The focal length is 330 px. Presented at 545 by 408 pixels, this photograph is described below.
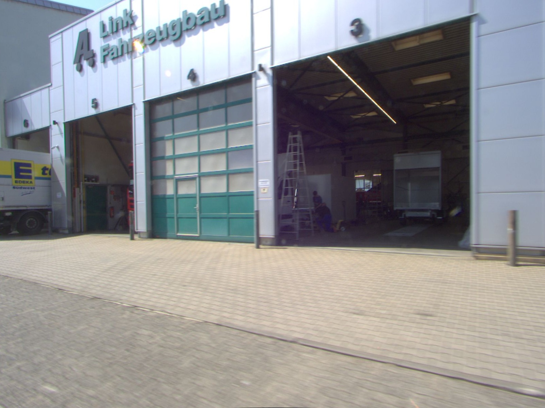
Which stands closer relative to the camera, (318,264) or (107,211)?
(318,264)

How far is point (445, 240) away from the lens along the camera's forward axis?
33.3 ft

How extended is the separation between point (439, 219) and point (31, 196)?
1882 cm

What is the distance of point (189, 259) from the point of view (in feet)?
25.5

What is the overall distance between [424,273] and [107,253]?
7.80 metres

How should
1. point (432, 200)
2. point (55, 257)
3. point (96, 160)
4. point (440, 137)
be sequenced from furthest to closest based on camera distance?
point (440, 137), point (432, 200), point (96, 160), point (55, 257)

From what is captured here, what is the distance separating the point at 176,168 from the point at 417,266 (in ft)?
27.1

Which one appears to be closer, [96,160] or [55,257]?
[55,257]

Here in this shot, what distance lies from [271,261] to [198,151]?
5229 mm

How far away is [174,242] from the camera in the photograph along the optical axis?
1069cm

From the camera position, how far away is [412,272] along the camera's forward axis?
19.7 ft

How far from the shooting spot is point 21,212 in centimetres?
1458

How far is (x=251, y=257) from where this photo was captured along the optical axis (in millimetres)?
7828

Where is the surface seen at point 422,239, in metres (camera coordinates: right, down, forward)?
(4.70, 1.07, 10.41)

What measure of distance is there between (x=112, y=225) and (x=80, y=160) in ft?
11.3

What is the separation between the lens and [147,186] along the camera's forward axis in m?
12.0

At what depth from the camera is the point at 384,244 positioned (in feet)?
30.9

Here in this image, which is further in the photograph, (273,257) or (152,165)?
(152,165)

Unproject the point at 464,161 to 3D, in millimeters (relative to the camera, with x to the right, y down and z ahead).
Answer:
(14850, -3164, 25911)

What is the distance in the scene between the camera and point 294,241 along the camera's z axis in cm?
1025

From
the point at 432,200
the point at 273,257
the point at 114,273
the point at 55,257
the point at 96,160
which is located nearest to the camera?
the point at 114,273

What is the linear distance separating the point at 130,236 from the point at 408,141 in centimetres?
2354

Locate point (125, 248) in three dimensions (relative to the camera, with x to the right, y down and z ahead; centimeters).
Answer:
(-430, 125, 975)
